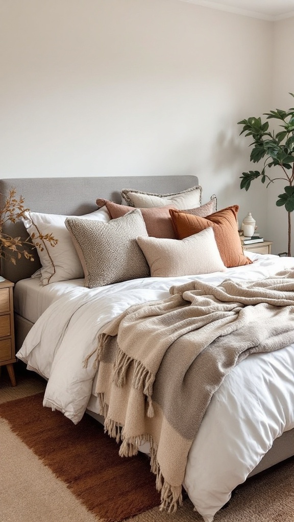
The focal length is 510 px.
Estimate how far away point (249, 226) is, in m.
4.645
